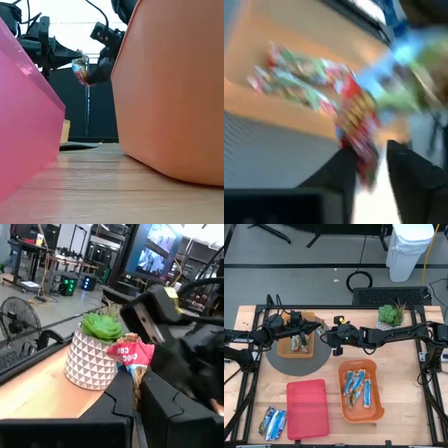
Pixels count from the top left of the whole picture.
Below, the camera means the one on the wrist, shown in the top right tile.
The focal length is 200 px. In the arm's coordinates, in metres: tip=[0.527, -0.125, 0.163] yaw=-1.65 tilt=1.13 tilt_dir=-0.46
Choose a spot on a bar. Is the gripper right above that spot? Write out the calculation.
Bar: at (361, 127)
Spot straight below the gripper: (273, 198)
Error right in the image ≈ -0.014 m, after correcting for the viewing angle (in raw pixels, the point is right of the landing spot)
Error up in the image ≈ 0.003 m
Image right, in the arm's axes = (cos(yaw), sin(yaw)) = (cos(-1.65), sin(-1.65)) = (-0.079, -0.997)
Image up, in the arm's axes = (-sin(yaw), cos(yaw)) = (0.997, -0.079)
Move = error right × image right + error up × image up = -0.014 × (-0.079, -0.997) + 0.003 × (0.997, -0.079) = (0.004, 0.014) m
New position = tip + move = (0.527, -0.125) + (0.004, 0.014) = (0.531, -0.111) m
Distance to move = √(0.004² + 0.014²) = 0.015 m
Lined up (within 0.02 m)? 0.015 < 0.02, so yes
